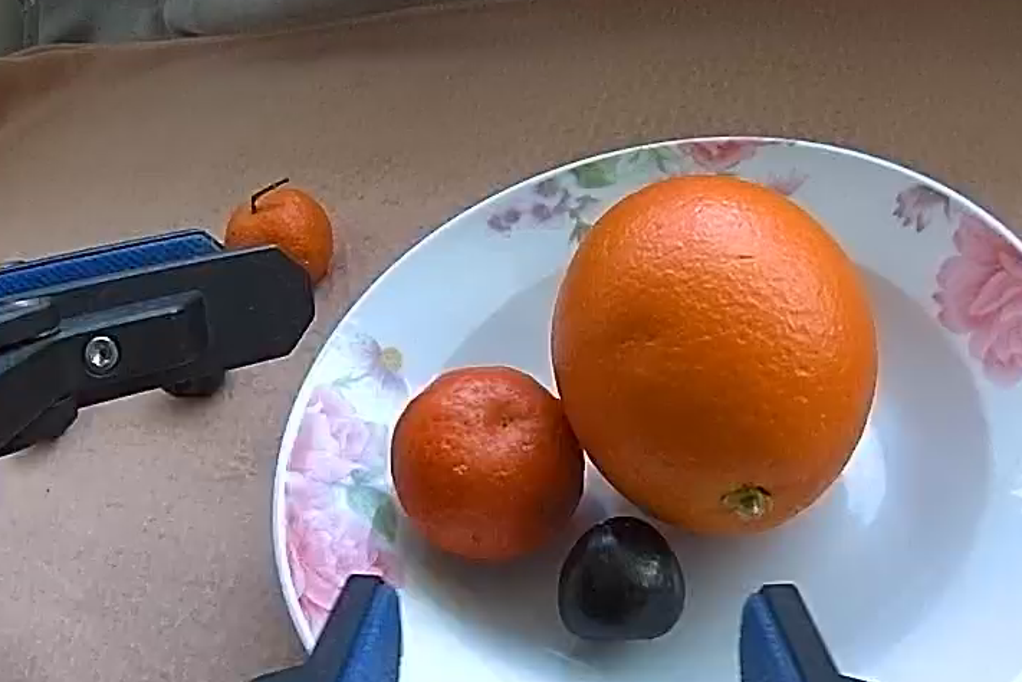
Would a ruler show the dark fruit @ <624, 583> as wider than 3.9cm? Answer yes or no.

No.

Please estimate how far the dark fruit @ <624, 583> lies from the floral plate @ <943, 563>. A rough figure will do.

6cm.

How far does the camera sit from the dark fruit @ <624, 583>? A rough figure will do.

16cm.

